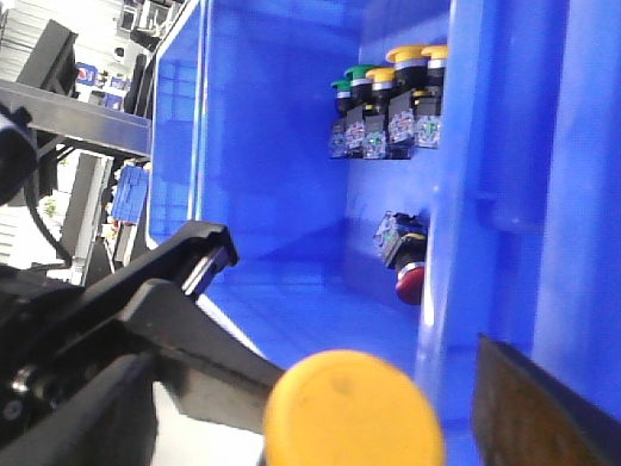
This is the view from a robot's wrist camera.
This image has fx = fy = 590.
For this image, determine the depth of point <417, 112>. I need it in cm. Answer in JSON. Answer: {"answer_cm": 46.2}
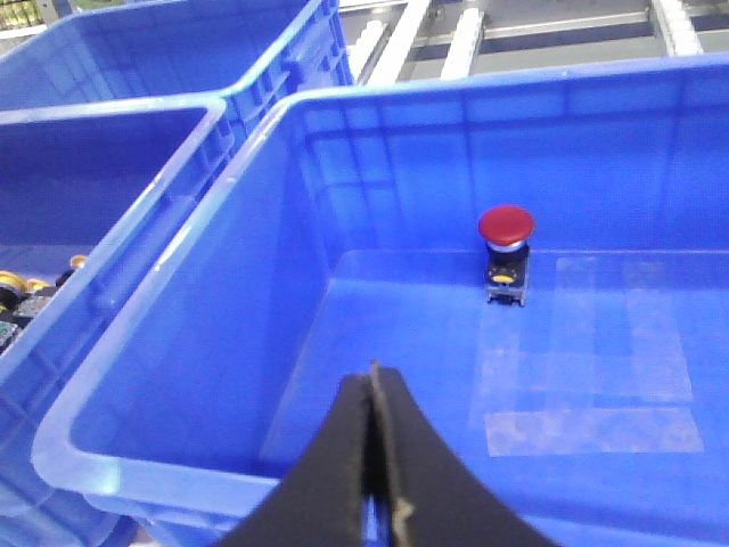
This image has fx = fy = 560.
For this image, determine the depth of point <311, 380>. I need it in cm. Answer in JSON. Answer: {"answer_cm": 43.3}
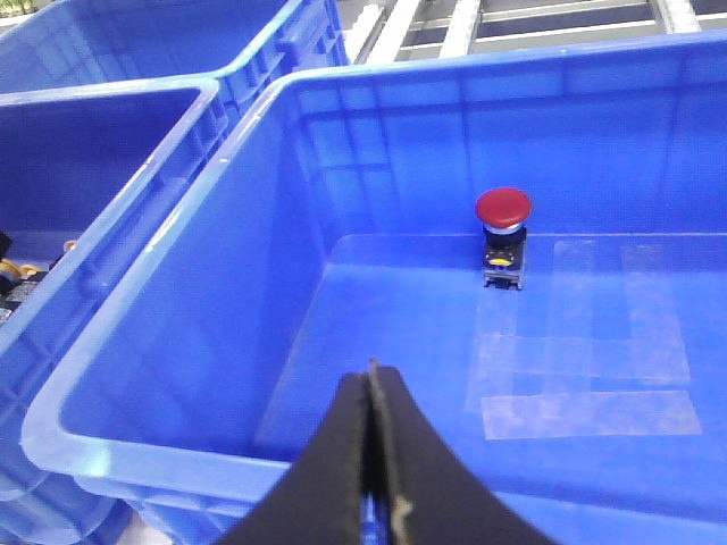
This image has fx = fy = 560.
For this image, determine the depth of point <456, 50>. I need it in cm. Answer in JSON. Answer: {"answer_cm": 82.5}
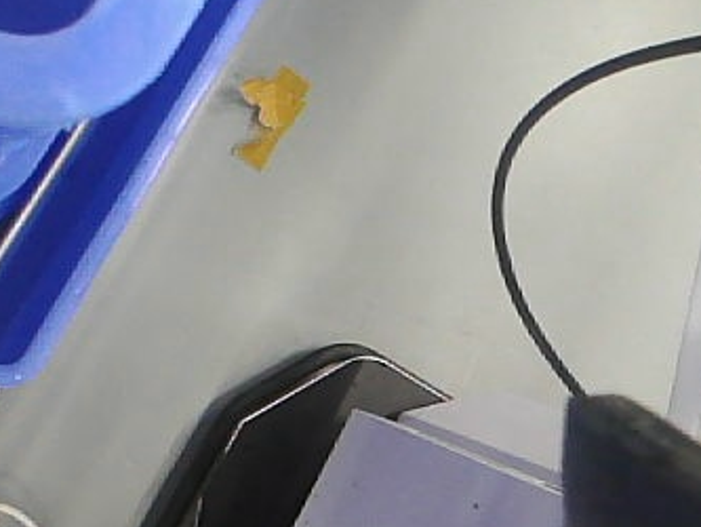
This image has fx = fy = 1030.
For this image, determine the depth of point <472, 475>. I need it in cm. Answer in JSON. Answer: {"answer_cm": 75.6}
